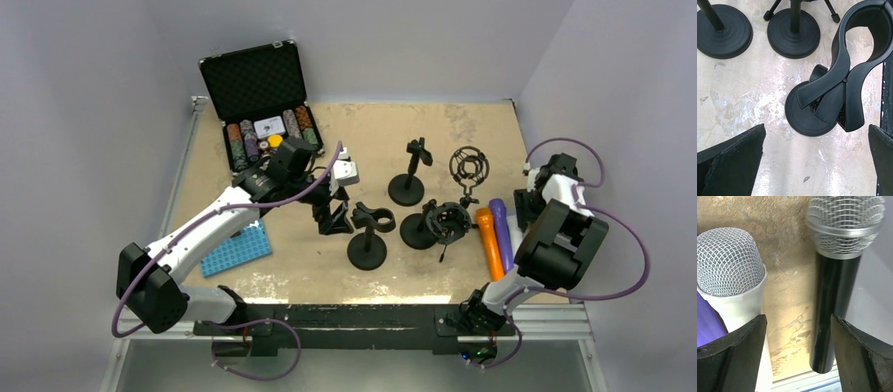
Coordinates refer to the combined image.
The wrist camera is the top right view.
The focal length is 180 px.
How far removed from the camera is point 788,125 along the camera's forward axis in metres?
0.34

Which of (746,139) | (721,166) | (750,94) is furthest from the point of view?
(750,94)

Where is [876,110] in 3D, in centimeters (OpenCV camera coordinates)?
(17.4, 2.8, 35.1)

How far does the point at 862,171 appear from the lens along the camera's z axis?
328mm

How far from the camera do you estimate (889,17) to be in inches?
4.62

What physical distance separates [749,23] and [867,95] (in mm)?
287

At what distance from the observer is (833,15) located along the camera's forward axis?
0.38 meters

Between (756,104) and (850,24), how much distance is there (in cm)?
25.9

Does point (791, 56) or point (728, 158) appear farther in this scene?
point (791, 56)

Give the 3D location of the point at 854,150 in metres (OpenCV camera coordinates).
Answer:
(0.119, 0.105, 0.336)

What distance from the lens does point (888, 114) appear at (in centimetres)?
34.7

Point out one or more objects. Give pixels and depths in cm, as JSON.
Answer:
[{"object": "clip stand", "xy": [846, 81], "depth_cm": 11.7}]

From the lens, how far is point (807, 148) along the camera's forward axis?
0.34 m

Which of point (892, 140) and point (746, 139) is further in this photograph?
point (746, 139)

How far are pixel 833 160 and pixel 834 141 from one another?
0.120 feet

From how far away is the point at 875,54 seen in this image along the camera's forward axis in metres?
0.13

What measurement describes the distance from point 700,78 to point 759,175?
0.21 meters

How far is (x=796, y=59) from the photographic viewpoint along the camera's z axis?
0.37 m
